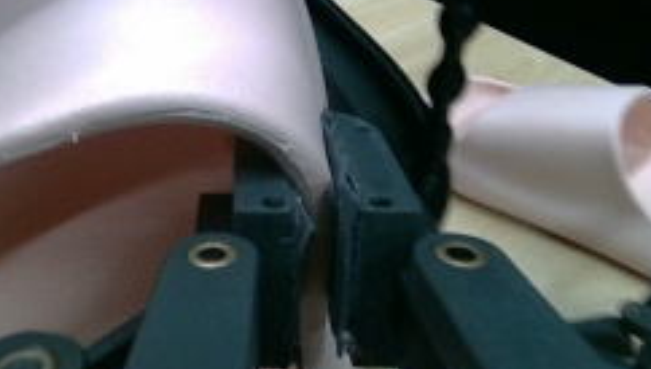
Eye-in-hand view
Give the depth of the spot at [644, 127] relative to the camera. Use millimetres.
379 millimetres.
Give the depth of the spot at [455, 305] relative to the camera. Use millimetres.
68 millimetres.
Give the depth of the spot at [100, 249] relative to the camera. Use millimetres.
144 millimetres.
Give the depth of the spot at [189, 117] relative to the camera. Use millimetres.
87 millimetres.
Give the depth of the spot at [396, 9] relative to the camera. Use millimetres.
566 millimetres.
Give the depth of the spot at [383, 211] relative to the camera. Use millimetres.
81 millimetres.
